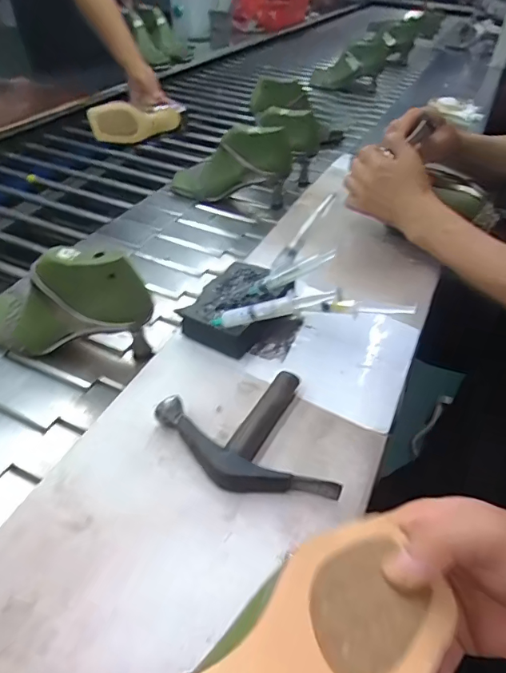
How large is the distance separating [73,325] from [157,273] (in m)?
0.249

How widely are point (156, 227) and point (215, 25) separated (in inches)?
77.83

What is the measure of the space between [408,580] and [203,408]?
0.823 ft

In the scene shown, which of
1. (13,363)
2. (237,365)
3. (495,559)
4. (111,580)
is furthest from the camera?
(13,363)

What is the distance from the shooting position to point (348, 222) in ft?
2.326

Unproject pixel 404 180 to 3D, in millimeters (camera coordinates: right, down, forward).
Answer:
(205, -212, 621)

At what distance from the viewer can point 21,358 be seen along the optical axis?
55.1cm

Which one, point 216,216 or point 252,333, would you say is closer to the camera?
point 252,333

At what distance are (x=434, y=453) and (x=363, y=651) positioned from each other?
2.341ft

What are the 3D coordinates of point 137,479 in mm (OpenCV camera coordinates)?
(-97, 120, 379)

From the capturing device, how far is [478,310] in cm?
61.2

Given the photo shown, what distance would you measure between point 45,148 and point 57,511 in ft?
3.081

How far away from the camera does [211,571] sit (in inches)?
12.85

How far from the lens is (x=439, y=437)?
0.826 m

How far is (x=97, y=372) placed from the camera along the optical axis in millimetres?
551

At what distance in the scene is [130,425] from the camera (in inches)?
16.48

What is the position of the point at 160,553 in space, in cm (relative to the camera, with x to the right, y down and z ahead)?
(-6.9, 16.2, 33.4)

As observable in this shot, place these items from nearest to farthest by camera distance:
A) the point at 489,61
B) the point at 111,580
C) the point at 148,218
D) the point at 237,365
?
the point at 111,580 → the point at 237,365 → the point at 148,218 → the point at 489,61

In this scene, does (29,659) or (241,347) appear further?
(241,347)

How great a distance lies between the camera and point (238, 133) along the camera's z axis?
0.823 m

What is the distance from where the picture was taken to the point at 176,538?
34.2cm

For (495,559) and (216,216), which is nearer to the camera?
(495,559)

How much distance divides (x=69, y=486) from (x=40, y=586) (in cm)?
7.8
